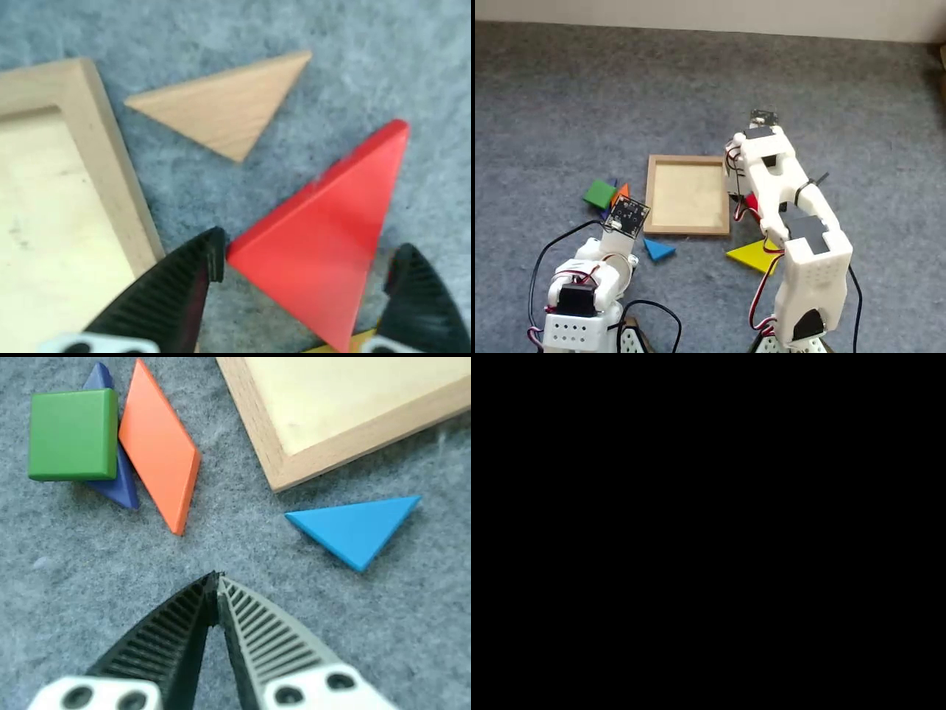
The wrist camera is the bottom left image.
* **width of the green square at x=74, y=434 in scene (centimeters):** 3.5
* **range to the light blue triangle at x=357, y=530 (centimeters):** 11.2
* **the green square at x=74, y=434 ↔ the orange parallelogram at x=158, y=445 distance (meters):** 0.032
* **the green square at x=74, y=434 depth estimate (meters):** 0.127
